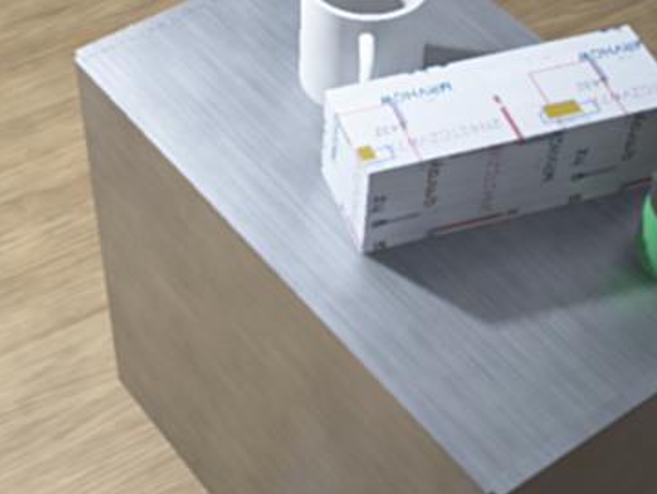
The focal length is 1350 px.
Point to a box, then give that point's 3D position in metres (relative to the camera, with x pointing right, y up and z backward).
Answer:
[495,136], at (0.092, 0.061, -0.759)

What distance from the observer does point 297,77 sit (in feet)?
2.90

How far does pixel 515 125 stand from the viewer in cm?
76.5

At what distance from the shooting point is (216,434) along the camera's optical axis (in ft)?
3.31

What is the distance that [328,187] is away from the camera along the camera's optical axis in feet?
2.69

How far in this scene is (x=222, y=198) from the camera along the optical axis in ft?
2.66

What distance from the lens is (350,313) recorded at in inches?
29.83

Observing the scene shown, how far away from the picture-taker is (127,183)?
91.7 cm

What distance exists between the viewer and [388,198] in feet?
2.49
